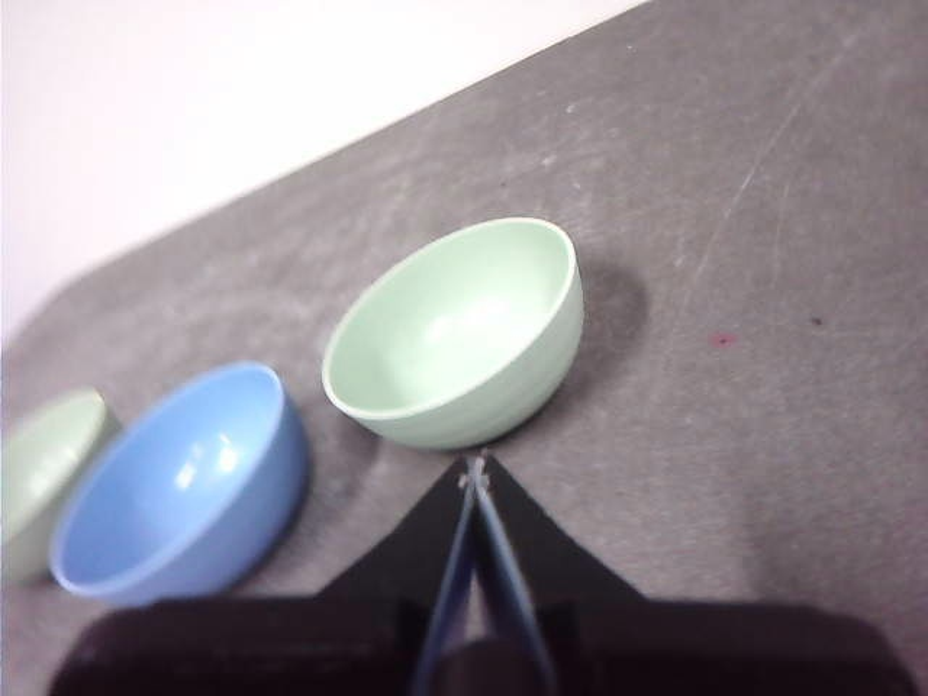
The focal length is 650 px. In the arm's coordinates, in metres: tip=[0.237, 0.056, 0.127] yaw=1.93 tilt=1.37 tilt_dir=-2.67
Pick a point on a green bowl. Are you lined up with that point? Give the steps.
Green bowl: at (457, 335)
Where the gripper would land if lowered vertically: below the picture
Error right in the picture ≈ -0.059 m
Error up in the picture ≈ 0.219 m
Picture right, in the arm's axes = (cos(yaw), sin(yaw)) = (cos(1.93), sin(1.93)) = (-0.352, 0.936)
Picture up, in the arm's axes = (-sin(yaw), cos(yaw)) = (-0.936, -0.352)
Move = error right × picture right + error up × picture up = -0.059 × (-0.352, 0.936) + 0.219 × (-0.936, -0.352) = (-0.184, -0.132) m
Goal = tip + move = (0.237, 0.056) + (-0.184, -0.132) = (0.053, -0.076) m
Distance to move = √((-0.184)² + (-0.132)²) = 0.226 m
Lined up (within 0.02 m)? 0.226 ≥ 0.02, so no
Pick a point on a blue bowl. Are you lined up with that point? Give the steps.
Blue bowl: at (180, 485)
Where the gripper would land if lowered vertically: below the picture
Error right in the picture ≈ -0.241 m
Error up in the picture ≈ 0.177 m
Picture right, in the arm's axes = (cos(yaw), sin(yaw)) = (cos(1.93), sin(1.93)) = (-0.352, 0.936)
Picture up, in the arm's axes = (-sin(yaw), cos(yaw)) = (-0.936, -0.352)
Move = error right × picture right + error up × picture up = -0.241 × (-0.352, 0.936) + 0.177 × (-0.936, -0.352) = (-0.081, -0.288) m
Goal = tip + move = (0.237, 0.056) + (-0.081, -0.288) = (0.156, -0.232) m
Distance to move = √((-0.081)² + (-0.288)²) = 0.299 m
Lined up (within 0.02 m)? 0.299 ≥ 0.02, so no
